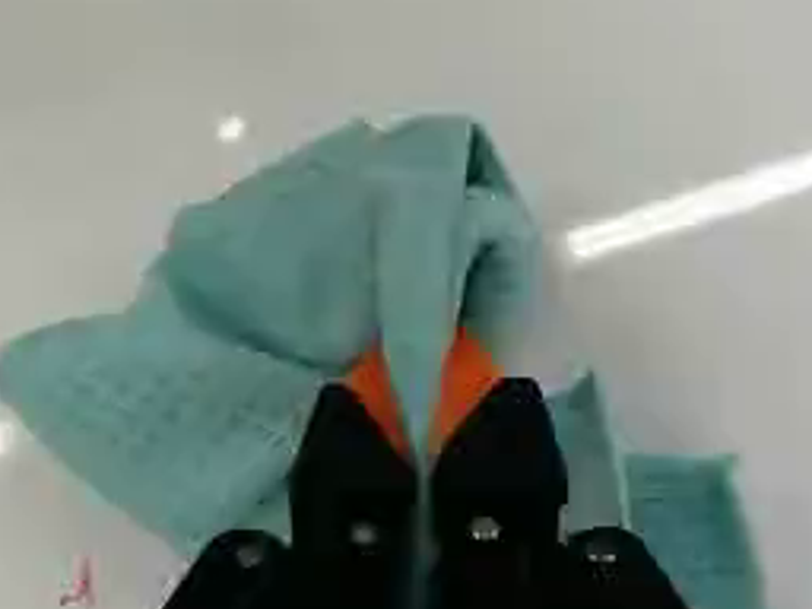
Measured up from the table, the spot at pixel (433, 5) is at 0.0 inches.
